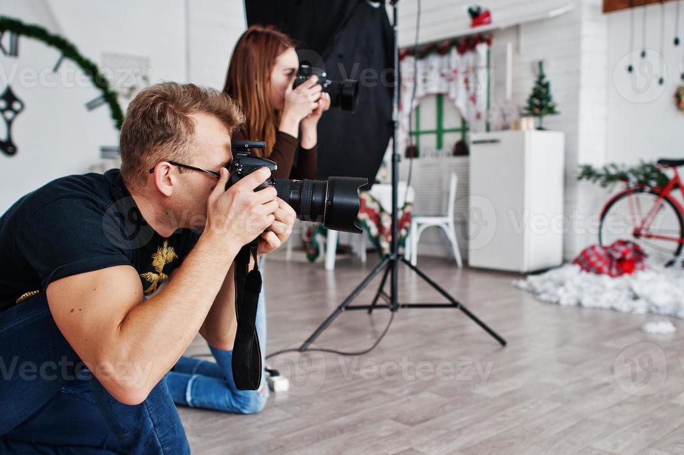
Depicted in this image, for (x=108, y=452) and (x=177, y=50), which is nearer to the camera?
(x=108, y=452)

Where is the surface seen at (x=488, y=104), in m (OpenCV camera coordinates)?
(1.15, -0.96, 4.96)

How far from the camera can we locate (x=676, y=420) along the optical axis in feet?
5.27

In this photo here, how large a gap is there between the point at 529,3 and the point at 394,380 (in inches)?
142

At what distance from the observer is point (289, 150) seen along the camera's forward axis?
160cm

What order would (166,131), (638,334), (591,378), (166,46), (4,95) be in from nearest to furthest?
(166,131)
(591,378)
(638,334)
(4,95)
(166,46)

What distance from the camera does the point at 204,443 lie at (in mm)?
1488

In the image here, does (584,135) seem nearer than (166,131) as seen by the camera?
No

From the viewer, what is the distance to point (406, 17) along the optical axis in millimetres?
5765

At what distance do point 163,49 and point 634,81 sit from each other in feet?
10.9

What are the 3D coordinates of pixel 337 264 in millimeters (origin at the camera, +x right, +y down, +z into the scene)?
(-34, 282, 4706)

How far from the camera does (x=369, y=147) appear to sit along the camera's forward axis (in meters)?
2.48

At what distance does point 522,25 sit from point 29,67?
3.42m

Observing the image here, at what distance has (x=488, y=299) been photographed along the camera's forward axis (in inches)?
130

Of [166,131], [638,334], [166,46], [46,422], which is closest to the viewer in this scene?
[166,131]

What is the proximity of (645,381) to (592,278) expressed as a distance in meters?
1.67

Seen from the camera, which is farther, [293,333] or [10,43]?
[10,43]

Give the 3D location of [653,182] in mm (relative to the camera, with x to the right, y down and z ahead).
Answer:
(1979, -282, 3994)

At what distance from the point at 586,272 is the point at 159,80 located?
3133mm

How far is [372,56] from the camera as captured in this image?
2.49 meters

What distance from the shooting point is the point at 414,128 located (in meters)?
5.52

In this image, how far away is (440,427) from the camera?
1572 mm

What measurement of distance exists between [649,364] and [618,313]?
876 millimetres
